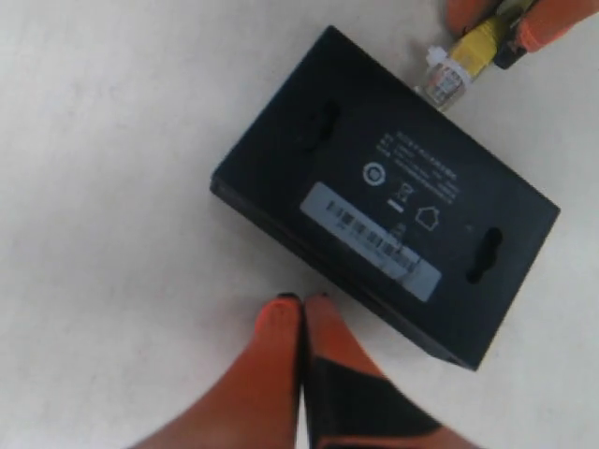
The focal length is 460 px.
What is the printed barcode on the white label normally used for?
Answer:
It is scanned to identify the item or read its serial number.
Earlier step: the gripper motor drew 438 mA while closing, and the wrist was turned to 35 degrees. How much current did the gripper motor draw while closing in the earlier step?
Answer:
The gripper motor drew 438 mA while closing.
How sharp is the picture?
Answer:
The picture is rather soft and blurry, so the small printed text is hard to read.
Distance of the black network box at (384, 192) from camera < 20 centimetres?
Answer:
yes
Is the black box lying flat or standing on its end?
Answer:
lying flat
